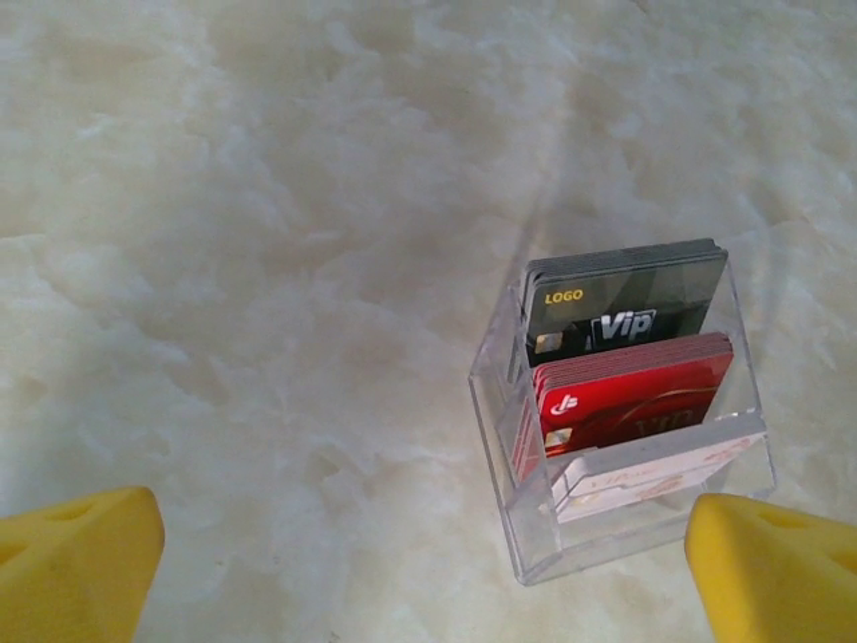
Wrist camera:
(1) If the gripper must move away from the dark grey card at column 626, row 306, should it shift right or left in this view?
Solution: left
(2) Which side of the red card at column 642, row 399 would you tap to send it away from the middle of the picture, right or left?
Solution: left
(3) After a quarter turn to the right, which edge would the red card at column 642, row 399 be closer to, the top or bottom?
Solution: bottom
